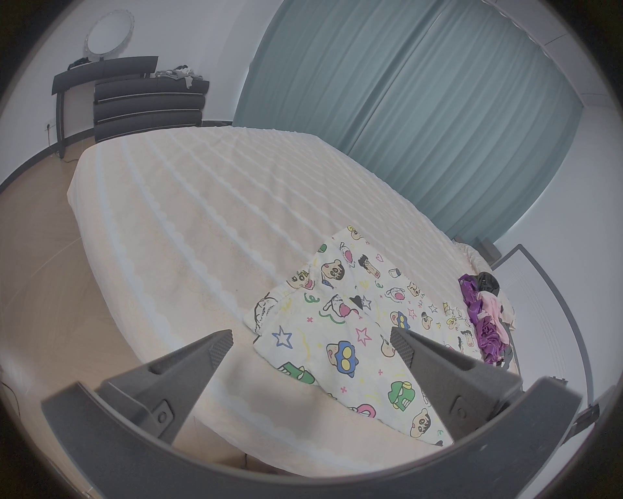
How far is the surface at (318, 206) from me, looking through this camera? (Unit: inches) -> Around 17.1 inches
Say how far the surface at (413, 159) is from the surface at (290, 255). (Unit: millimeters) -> Around 1537 millimeters
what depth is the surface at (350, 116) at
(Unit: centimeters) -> Around 125.7 centimeters
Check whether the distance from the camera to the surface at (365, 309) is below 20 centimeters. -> Nope
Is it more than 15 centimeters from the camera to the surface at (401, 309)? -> Yep
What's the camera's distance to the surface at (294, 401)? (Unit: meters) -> Around 0.142 meters
